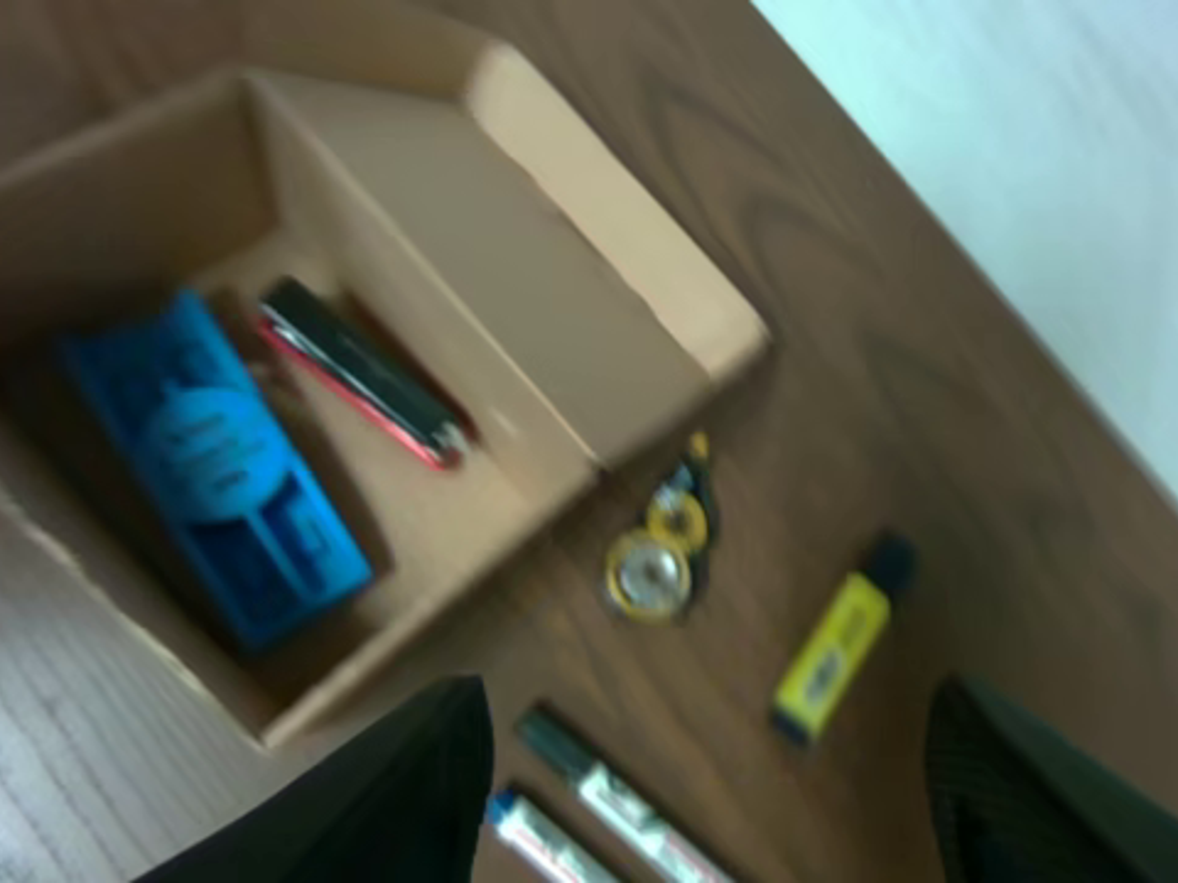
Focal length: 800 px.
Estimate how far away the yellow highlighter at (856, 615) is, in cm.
40.7
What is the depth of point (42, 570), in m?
0.303
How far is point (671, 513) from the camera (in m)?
0.382
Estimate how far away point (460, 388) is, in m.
0.338
